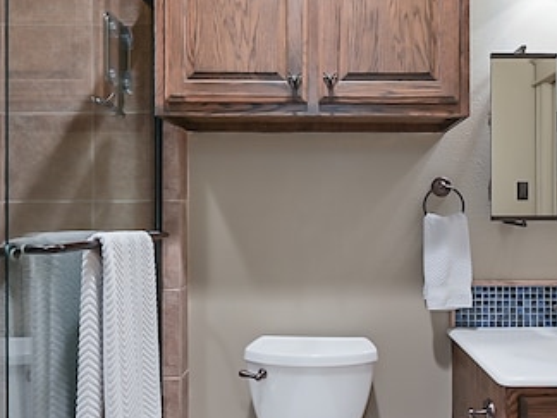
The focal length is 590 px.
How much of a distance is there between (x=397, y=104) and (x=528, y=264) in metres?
0.82

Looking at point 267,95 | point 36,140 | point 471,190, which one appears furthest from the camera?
point 471,190

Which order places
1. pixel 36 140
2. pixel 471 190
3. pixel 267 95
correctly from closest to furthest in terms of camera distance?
pixel 36 140 → pixel 267 95 → pixel 471 190

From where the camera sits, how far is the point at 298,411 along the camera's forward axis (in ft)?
6.11

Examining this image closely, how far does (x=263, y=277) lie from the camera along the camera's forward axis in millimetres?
2133

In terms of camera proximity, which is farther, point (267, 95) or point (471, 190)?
point (471, 190)

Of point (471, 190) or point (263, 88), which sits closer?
point (263, 88)

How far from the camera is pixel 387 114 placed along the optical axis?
174 cm

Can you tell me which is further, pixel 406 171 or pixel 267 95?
pixel 406 171

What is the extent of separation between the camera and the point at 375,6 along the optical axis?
1.72 metres

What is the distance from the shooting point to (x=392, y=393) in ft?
6.87

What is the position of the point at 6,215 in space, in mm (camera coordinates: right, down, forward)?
(-497, 13, 1135)

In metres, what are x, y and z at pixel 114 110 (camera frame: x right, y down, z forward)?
(-0.44, -0.27, 1.66)

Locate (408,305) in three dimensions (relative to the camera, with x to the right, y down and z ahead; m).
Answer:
(0.47, 0.35, 2.09)

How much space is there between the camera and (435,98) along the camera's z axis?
171 cm

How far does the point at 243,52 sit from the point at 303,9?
0.22 metres

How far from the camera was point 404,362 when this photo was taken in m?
2.09

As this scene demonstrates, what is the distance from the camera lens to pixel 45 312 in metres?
1.24

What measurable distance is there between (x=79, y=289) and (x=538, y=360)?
1.22 meters

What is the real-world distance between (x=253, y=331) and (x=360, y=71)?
3.27ft

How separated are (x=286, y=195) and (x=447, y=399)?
0.95m

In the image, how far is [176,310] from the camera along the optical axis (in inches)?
80.4

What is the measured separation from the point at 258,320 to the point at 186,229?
0.42 meters
